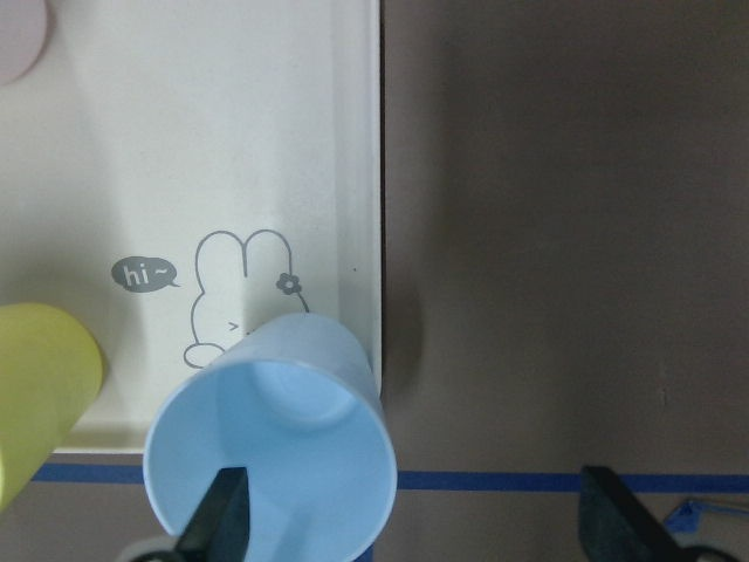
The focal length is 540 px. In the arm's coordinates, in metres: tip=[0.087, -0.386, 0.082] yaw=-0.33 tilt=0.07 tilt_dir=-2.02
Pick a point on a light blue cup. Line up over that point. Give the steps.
Light blue cup: at (287, 409)
Where the gripper would land: (407, 373)
Gap right in the image ≈ -0.055 m
Gap up in the image ≈ -0.015 m
Image right, in the arm's axes = (cos(yaw), sin(yaw)) = (cos(-0.33), sin(-0.33)) = (0.946, -0.324)
Image up, in the arm's axes = (-sin(yaw), cos(yaw)) = (0.324, 0.946)
Move = gap right * image right + gap up * image up = -0.055 * (0.946, -0.324) + (-0.015) * (0.324, 0.946) = (-0.057, 0.004) m
Target = tip + move = (0.087, -0.386) + (-0.057, 0.004) = (0.030, -0.382) m
Length of the move = sqrt((-0.057)^2 + 0.004^2) = 0.057 m
Already lined up (within 0.02 m)? 0.057 >= 0.02, so no
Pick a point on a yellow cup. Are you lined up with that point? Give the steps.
Yellow cup: at (50, 357)
Where the gripper would land: (407, 373)
Gap right in the image ≈ -0.136 m
Gap up in the image ≈ 0.023 m
Image right, in the arm's axes = (cos(yaw), sin(yaw)) = (cos(-0.33), sin(-0.33)) = (0.946, -0.324)
Image up, in the arm's axes = (-sin(yaw), cos(yaw)) = (0.324, 0.946)
Move = gap right * image right + gap up * image up = -0.136 * (0.946, -0.324) + 0.023 * (0.324, 0.946) = (-0.121, 0.066) m
Target = tip + move = (0.087, -0.386) + (-0.121, 0.066) = (-0.034, -0.320) m
Length of the move = sqrt((-0.121)^2 + 0.066^2) = 0.138 m
Lined up (within 0.02 m)? 0.138 >= 0.02, so no
